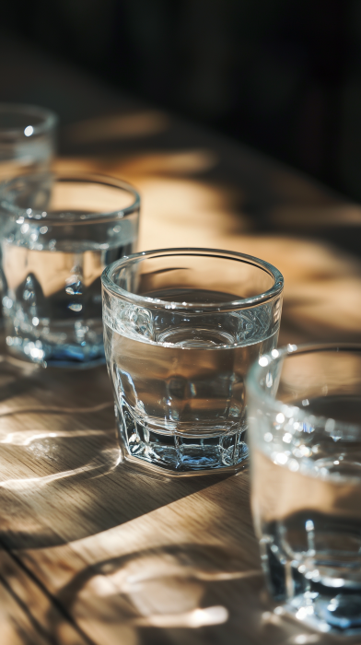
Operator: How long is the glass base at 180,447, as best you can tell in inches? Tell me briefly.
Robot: It comes to about 2.3 in.
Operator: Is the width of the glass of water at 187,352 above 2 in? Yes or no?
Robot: Yes.
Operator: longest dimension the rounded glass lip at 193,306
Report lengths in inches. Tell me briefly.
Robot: It's 3.2 in long.
